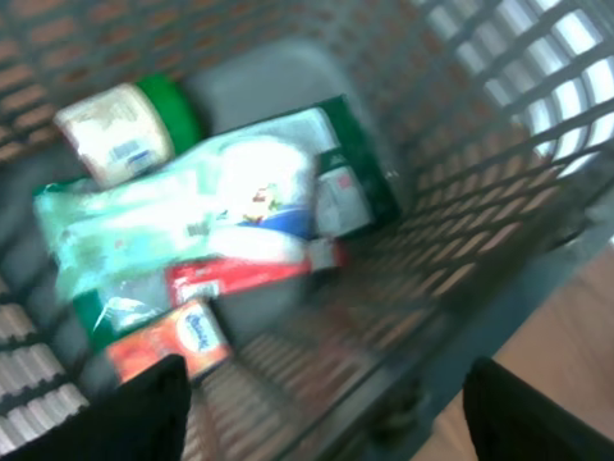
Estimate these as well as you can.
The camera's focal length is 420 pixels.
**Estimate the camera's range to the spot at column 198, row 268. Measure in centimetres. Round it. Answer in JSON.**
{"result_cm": 35}

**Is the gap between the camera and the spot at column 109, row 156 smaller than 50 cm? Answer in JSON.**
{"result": true}

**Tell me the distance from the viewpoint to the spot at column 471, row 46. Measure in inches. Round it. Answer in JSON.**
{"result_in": 12}

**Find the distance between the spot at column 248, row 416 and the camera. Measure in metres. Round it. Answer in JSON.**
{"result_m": 0.21}

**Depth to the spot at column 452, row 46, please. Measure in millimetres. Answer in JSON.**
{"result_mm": 324}

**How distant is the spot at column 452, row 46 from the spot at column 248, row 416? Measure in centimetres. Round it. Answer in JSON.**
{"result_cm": 30}

